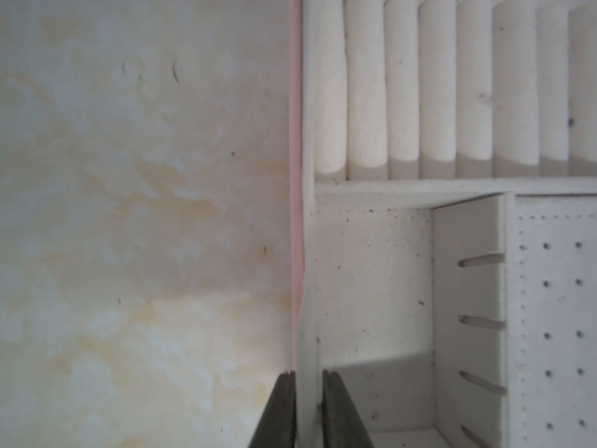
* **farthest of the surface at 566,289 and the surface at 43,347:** surface at 43,347
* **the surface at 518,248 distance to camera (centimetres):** 10.1
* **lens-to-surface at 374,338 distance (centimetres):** 13.9
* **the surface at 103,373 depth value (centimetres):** 13.8
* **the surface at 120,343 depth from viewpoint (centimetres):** 14.0
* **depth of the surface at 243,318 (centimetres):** 14.5
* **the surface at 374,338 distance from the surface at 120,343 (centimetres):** 14.4
